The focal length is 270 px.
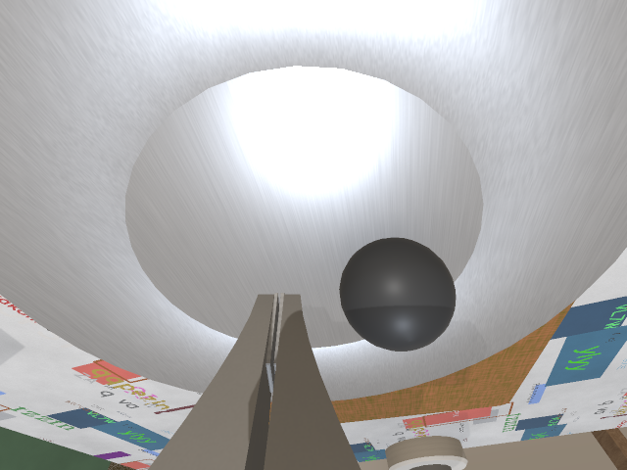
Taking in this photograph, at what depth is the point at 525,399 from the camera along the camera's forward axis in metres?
0.245

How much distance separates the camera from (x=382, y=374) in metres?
0.178

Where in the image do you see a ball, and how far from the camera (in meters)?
[397, 294], 0.086 meters

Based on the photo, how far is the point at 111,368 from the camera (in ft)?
0.610

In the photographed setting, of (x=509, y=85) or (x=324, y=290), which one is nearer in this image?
(x=509, y=85)

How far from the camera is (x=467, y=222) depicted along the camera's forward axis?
0.113 m

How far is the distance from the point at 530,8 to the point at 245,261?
0.397 feet

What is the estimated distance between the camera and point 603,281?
0.147m

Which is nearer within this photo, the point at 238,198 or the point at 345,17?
the point at 345,17

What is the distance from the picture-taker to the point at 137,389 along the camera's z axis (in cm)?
20.6

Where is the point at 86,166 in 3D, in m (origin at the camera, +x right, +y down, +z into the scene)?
(-0.075, -0.022, 0.089)

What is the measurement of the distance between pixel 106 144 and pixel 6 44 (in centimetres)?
2.8

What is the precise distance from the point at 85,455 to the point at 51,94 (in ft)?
2.074

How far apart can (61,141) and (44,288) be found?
73 mm

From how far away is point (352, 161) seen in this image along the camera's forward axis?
0.311 feet

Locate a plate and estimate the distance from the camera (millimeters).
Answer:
(304, 169), 96 millimeters

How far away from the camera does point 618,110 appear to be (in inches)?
3.11

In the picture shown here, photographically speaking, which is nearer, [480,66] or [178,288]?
[480,66]

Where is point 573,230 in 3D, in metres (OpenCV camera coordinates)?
(0.104, -0.002, 0.108)
